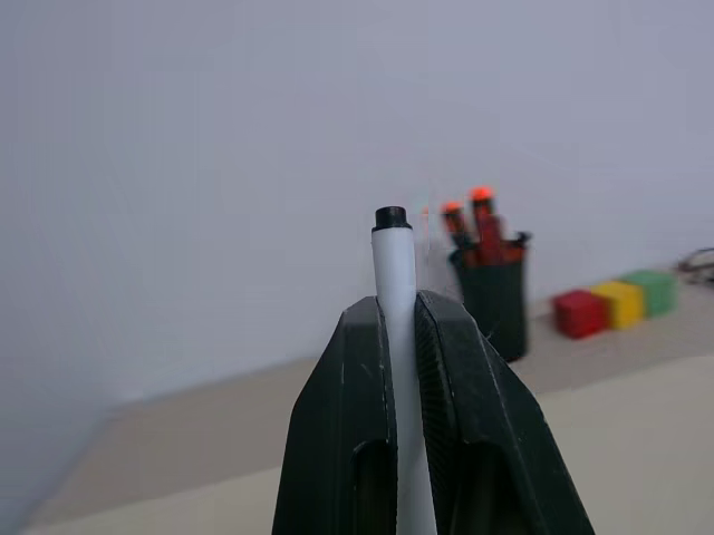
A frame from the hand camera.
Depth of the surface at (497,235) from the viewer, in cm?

44.5

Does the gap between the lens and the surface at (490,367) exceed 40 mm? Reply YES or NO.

YES

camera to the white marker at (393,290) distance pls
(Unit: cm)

9.7

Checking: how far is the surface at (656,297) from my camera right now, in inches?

19.4

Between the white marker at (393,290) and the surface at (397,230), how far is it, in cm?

1.4

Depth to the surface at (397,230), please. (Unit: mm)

100

